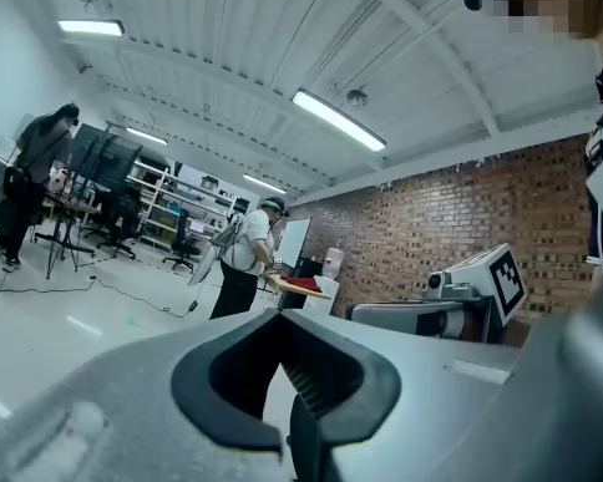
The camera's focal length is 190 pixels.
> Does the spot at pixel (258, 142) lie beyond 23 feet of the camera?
No.
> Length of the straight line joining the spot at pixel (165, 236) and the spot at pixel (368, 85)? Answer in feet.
17.0 feet.
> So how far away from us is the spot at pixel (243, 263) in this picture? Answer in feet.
5.4 feet.
